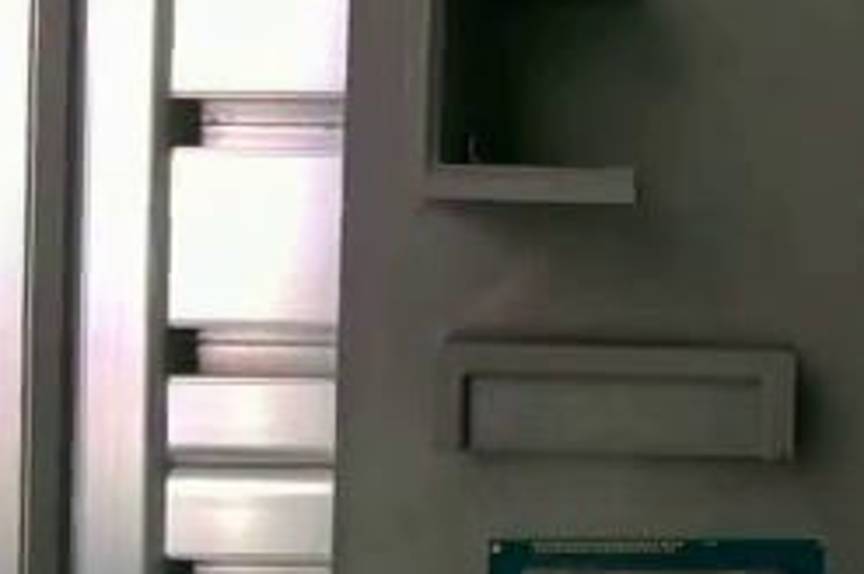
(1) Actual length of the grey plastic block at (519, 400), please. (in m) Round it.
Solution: 0.06 m
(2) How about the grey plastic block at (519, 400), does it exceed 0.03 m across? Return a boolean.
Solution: False
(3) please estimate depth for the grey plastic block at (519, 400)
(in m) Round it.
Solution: 0.23 m
